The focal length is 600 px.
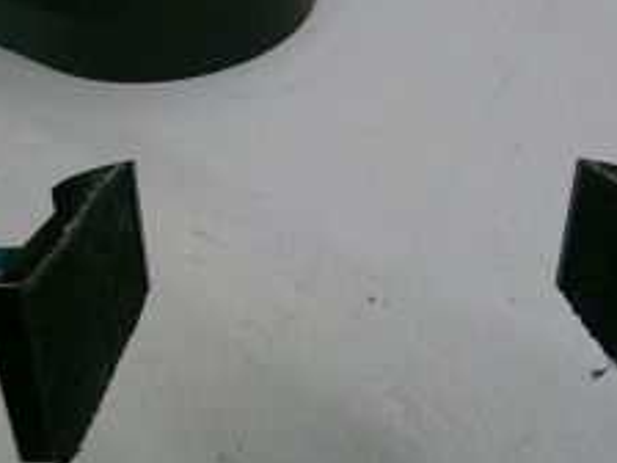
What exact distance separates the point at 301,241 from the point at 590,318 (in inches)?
4.10

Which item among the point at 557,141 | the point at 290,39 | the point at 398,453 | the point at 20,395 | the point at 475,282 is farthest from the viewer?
the point at 290,39

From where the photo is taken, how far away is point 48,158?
217 mm

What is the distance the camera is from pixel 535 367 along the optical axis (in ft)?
0.539

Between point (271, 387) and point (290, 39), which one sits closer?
point (271, 387)

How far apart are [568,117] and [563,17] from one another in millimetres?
75

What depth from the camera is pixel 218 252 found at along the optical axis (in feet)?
0.622

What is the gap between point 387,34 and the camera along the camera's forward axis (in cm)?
27.1

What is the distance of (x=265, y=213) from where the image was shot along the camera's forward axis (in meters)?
0.201

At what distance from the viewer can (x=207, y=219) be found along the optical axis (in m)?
0.199

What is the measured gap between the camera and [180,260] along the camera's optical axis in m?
0.187

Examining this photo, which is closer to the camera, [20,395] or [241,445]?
[20,395]

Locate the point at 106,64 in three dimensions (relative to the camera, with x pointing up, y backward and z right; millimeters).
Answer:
(67, -240, -82)

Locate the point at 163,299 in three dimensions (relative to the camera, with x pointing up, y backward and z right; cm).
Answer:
(-2.0, -17.8, -4.3)

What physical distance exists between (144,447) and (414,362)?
7.4 centimetres

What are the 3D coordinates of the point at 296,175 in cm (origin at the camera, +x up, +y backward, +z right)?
(2.0, -21.2, -0.4)

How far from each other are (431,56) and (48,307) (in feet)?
0.729

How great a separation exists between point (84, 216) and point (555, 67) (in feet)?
0.752

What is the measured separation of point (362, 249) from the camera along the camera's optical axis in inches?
7.50

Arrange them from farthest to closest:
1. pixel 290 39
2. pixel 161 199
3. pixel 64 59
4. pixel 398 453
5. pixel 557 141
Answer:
pixel 290 39, pixel 64 59, pixel 557 141, pixel 161 199, pixel 398 453

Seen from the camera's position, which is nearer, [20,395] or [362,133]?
[20,395]

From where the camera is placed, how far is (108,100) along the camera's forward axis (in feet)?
0.785

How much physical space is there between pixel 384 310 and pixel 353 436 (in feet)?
0.129
